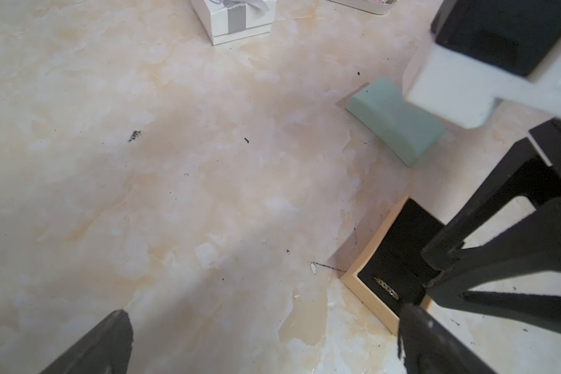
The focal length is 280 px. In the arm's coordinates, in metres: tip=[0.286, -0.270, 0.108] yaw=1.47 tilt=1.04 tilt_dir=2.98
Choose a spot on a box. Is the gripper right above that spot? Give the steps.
Box: pixel (238, 20)
Where the gripper would land: (248, 339)
Offset right in the picture ≈ -0.018 m
Offset up in the picture ≈ 0.272 m
Picture right, in the arm's axes = (cos(yaw), sin(yaw)) = (cos(1.47), sin(1.47)) = (0.101, 0.995)
Picture up, in the arm's axes = (-sin(yaw), cos(yaw)) = (-0.995, 0.101)
Move = offset right · picture right + offset up · picture up = -0.018 · (0.101, 0.995) + 0.272 · (-0.995, 0.101) = (-0.272, 0.010) m
New position = tip + move = (0.286, -0.270) + (-0.272, 0.010) = (0.014, -0.260) m
Distance to move = √((-0.272)² + 0.010²) = 0.272 m
Lined up (within 0.02 m)? 0.272 ≥ 0.02, so no
